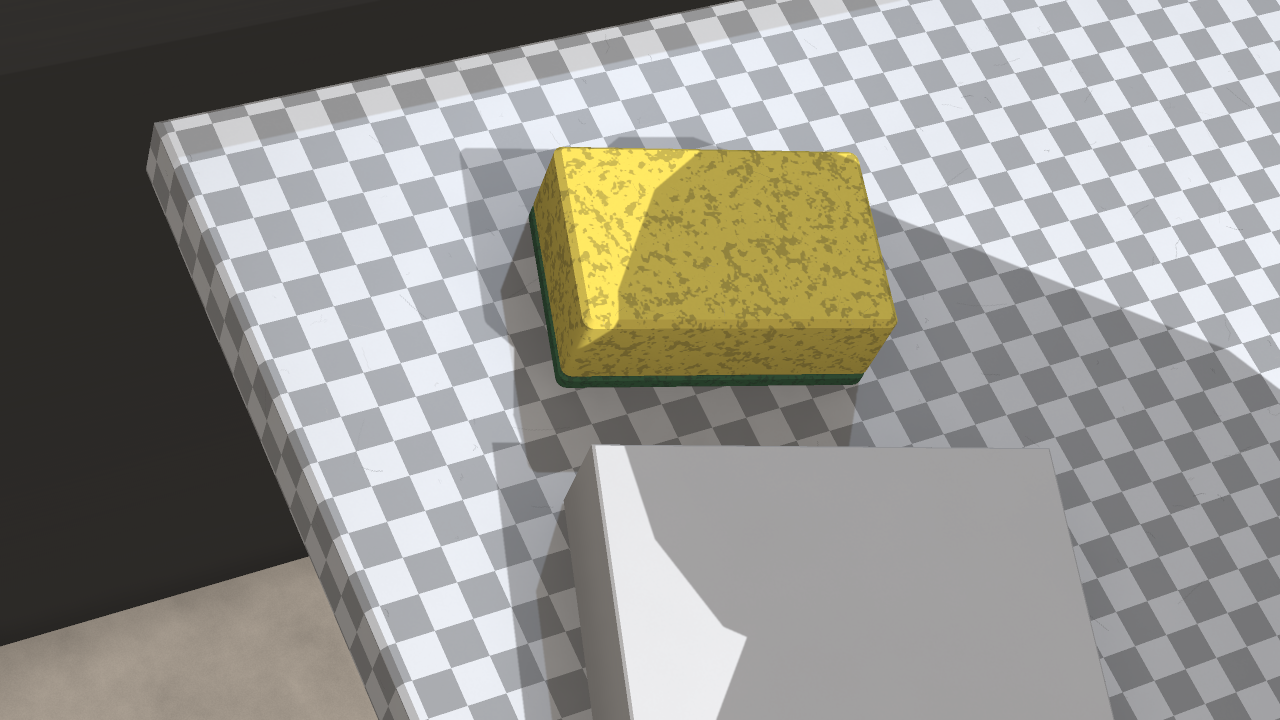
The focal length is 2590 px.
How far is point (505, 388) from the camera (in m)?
0.789
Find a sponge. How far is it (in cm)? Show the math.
Pixel: (708, 268)
Opposite edges: (537, 267), (883, 264)
Size in the image = √((883 - 537)² + (267 - 264)²) = 346 px
Actual size ≈ 10.7 cm
Distance = focal length · actual size / size in the image = 2590 · 10.7 / 346 = 80.1 cm
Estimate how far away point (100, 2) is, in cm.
104.7
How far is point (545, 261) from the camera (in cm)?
80.4
